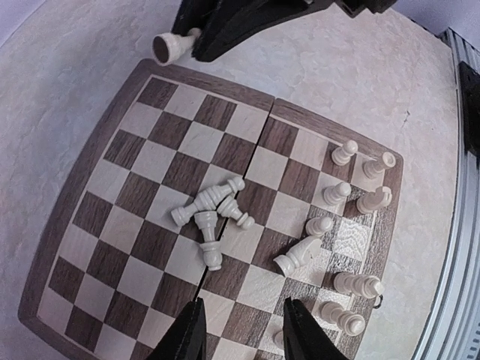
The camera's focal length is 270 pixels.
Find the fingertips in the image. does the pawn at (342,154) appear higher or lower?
higher
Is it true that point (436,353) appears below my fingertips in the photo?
yes
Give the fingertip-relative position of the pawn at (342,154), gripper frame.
8.5 cm right; 1.4 cm up; 13.8 cm forward
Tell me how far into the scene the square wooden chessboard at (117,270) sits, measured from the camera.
18.1 cm
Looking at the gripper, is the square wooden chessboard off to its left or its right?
left
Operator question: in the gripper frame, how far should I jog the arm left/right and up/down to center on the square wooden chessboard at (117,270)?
9.6 cm left; 5.5 cm down
